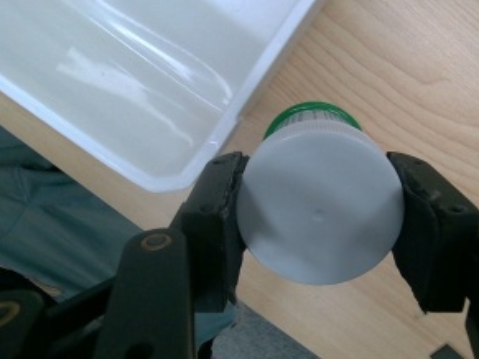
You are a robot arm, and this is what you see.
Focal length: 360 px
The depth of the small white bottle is 85 mm.
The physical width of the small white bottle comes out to 40 mm.
